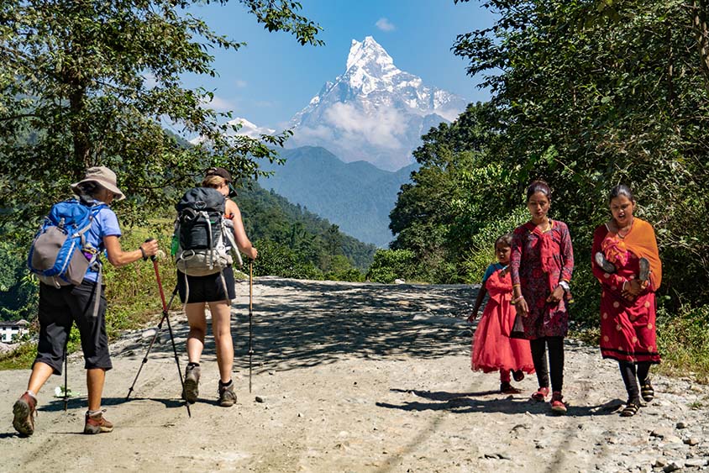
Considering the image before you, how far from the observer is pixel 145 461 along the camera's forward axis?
449cm

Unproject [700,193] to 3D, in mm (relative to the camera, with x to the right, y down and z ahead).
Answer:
(5053, -626, 9148)

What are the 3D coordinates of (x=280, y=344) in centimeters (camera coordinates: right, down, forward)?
(-117, 171, 985)

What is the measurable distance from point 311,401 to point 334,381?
894 millimetres

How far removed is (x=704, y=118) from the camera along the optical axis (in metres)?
7.85

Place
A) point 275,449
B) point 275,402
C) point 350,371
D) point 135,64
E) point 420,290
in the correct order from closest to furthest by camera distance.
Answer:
point 275,449 < point 275,402 < point 350,371 < point 135,64 < point 420,290

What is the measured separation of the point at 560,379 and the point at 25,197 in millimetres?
10010

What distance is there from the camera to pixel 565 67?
9.90m

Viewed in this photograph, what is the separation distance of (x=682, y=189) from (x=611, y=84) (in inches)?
71.0

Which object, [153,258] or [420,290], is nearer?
[153,258]

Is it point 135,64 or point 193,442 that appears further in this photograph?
point 135,64

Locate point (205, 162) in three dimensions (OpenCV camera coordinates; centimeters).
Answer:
(-293, -145, 1230)

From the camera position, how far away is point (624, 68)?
9273 millimetres

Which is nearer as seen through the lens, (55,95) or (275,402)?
(275,402)

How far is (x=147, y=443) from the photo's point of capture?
4910mm

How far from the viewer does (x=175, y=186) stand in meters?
12.4

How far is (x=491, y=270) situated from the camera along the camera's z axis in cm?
678

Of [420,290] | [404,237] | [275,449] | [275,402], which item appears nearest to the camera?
[275,449]

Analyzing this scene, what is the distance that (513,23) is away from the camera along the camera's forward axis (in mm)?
13375

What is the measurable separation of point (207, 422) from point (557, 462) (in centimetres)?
295

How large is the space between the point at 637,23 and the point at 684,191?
253 centimetres

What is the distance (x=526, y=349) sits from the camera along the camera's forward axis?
6508 millimetres

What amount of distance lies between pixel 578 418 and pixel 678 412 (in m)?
0.91
